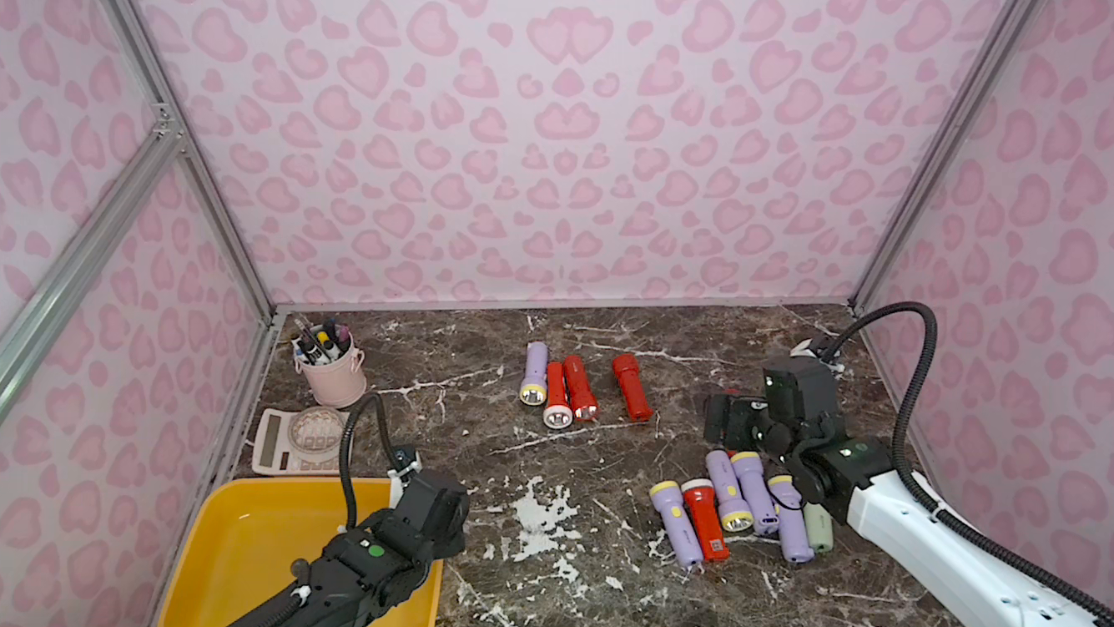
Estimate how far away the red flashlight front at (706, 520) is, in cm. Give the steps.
Edges: (694, 478), (719, 561)
True span ≈ 12.0 cm
Span in the image = √((719 − 694)² + (561 − 478)²) = 87 px
Focal length ≈ 620 px
Distance = focal length × true span ÷ span in the image = 620 × 12.0 ÷ 87 = 85.5 cm
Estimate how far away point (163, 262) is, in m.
0.960
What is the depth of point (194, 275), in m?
1.047
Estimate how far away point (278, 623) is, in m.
0.507
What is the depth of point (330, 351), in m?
0.994
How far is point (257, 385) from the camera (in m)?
1.141
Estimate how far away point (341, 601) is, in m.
0.552
